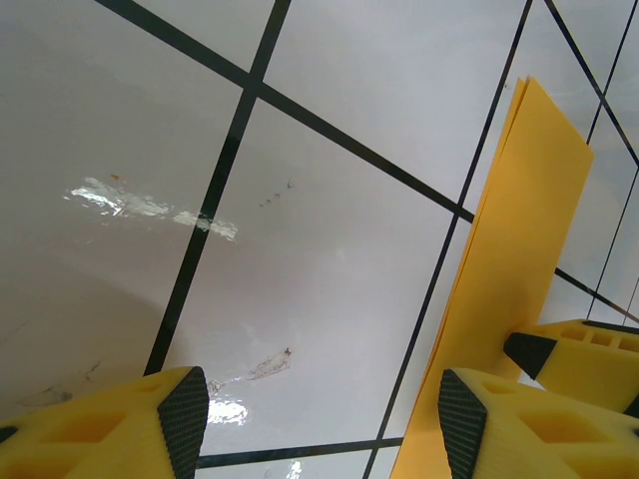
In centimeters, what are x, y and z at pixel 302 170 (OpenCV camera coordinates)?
(-0.4, -2.0, 11.0)

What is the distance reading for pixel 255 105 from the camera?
0.321 ft

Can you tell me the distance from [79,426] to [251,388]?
52 millimetres

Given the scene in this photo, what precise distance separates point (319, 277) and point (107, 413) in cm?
6.8

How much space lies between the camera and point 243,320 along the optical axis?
0.109 m

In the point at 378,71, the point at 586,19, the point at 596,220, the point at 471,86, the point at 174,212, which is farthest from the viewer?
the point at 596,220

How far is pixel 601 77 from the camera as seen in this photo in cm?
21.6

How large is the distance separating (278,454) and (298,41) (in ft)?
0.404

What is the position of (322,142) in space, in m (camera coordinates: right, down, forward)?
(0.002, -0.028, 0.113)

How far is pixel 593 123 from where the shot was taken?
0.222 m

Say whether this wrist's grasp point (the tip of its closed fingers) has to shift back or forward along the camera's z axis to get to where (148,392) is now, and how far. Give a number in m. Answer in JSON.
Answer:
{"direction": "back", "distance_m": 0.017}

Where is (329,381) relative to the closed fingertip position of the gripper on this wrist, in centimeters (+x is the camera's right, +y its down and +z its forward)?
(0.3, 1.4, 4.1)

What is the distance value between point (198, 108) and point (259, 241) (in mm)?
37

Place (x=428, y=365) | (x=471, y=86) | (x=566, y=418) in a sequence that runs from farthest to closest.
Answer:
(x=428, y=365) → (x=471, y=86) → (x=566, y=418)

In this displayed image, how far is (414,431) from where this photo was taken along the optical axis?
0.174m

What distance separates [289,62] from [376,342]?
0.324ft

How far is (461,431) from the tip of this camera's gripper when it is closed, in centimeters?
3.2

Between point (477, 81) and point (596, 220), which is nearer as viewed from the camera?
point (477, 81)

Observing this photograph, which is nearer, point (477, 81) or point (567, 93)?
point (477, 81)

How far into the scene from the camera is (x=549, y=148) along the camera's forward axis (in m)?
0.197

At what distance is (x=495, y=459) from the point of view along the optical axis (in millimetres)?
66

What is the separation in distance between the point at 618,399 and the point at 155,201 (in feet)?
0.698

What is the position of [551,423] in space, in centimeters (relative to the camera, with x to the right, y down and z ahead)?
(4.2, 3.3, 7.0)

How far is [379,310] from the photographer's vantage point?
0.142 m

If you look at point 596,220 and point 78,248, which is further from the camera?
point 596,220

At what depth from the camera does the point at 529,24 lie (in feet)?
0.538

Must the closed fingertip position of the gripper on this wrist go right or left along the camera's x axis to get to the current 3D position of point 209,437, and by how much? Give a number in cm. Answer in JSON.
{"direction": "left", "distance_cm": 3.2}
